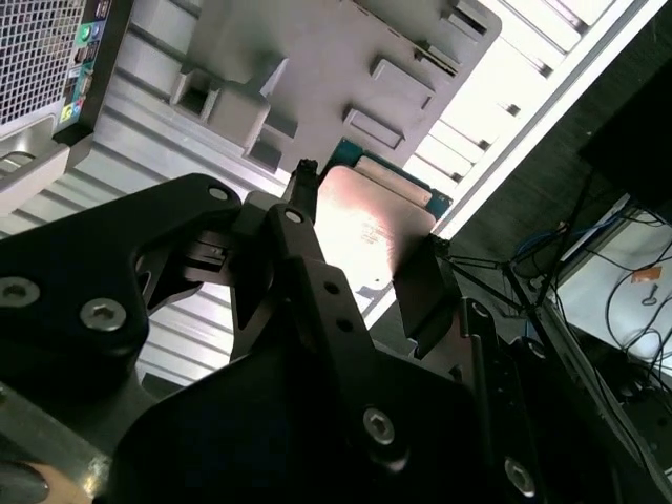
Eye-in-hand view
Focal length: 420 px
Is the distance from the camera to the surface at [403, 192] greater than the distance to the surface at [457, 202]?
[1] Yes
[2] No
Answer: 2
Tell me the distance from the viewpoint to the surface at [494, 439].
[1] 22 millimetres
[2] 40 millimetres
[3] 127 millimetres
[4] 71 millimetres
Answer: 4
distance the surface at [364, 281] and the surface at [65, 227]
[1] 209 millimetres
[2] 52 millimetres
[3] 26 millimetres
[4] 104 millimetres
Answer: 4
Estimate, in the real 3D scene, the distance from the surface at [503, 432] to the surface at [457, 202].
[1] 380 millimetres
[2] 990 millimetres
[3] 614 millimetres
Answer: 1
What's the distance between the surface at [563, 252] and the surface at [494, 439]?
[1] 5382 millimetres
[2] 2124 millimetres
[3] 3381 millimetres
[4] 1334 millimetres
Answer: 4
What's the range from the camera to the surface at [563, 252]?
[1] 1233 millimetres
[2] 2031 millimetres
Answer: 1
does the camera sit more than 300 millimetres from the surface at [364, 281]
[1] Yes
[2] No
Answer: 2
